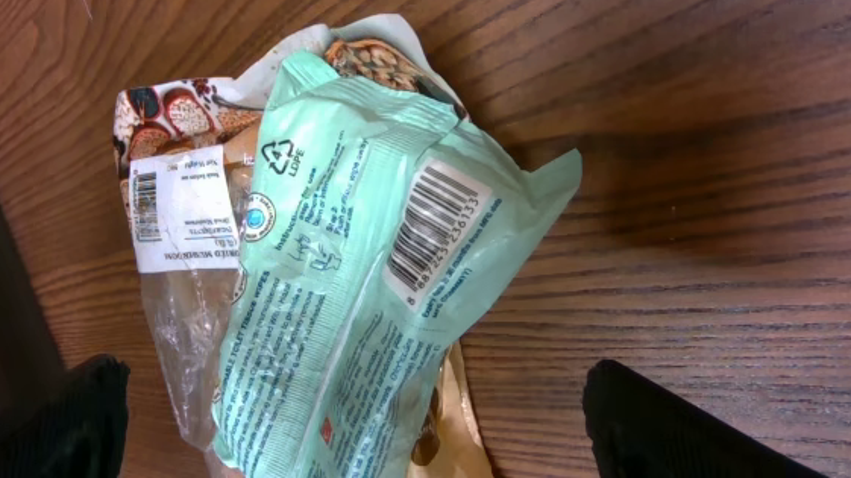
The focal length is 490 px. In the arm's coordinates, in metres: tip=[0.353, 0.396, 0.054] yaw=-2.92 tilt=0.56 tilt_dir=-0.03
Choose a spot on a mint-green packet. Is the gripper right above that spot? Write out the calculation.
Mint-green packet: pixel (373, 266)
Spot straight below the gripper: (394, 355)
Gap right in the picture ~ -0.012 m
Gap up in the picture ~ 0.013 m
Picture right, in the arm's axes = (cos(yaw), sin(yaw)) = (cos(-2.92), sin(-2.92)) = (-0.976, -0.220)
Picture up, in the arm's axes = (-sin(yaw), cos(yaw)) = (0.220, -0.976)
Move = gap right * picture right + gap up * picture up = -0.012 * (-0.976, -0.220) + 0.013 * (0.220, -0.976) = (0.015, -0.010) m
Target = tip + move = (0.353, 0.396) + (0.015, -0.010) = (0.368, 0.386) m
Length of the move = sqrt(0.015**2 + (-0.010)**2) = 0.018 m
Lined up (within 0.02 m)? 0.018 < 0.02, so yes
